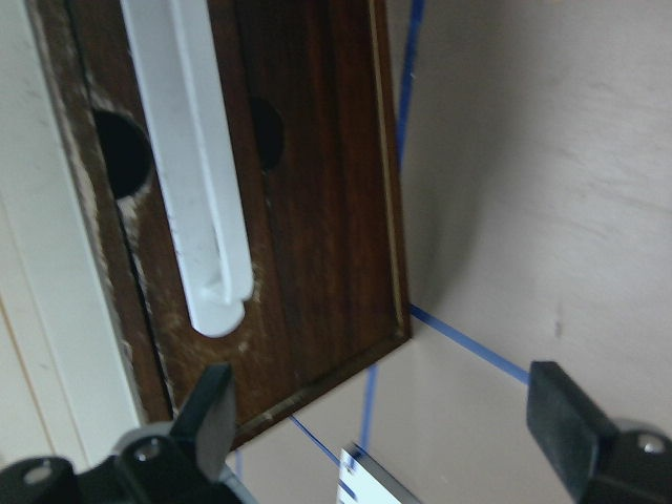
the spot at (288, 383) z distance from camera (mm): 309
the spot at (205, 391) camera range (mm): 127
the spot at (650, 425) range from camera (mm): 276
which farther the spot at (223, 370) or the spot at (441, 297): spot at (441, 297)
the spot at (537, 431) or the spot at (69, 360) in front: spot at (537, 431)
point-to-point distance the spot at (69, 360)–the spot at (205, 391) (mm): 142
